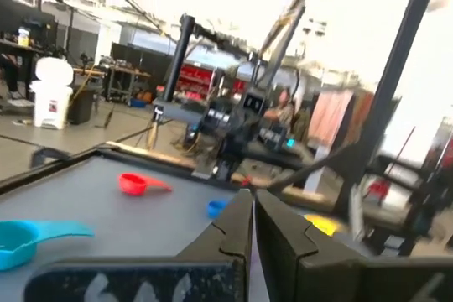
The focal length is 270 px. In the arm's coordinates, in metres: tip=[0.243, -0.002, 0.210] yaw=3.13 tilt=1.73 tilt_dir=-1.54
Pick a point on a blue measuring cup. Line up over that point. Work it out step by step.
Blue measuring cup: pixel (2, 243)
Where the gripper would land: below the image
Offset right in the image ≈ -0.235 m
Offset up in the image ≈ 0.193 m
Image right, in the arm's axes = (cos(yaw), sin(yaw)) = (cos(3.13), sin(3.13)) = (-1.000, 0.012)
Image up, in the arm's axes = (-sin(yaw), cos(yaw)) = (-0.012, -1.000)
Move = offset right × image right + offset up × image up = -0.235 × (-1.000, 0.012) + 0.193 × (-0.012, -1.000) = (0.233, -0.196) m
Goal = tip + move = (0.243, -0.002) + (0.233, -0.196) = (0.476, -0.198) m
Distance to move = √(0.233² + (-0.196)²) = 0.304 m
Lined up before the move (within 0.02 m)? 0.304 ≥ 0.02, so no
